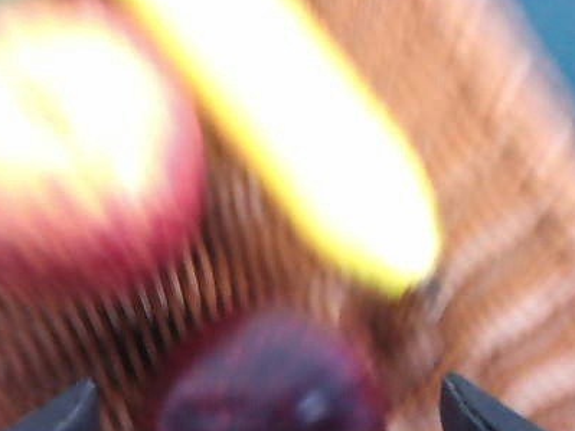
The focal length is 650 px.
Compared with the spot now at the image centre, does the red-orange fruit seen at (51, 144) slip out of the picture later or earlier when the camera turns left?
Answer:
Later.
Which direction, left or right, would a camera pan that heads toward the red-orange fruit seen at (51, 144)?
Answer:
Left.
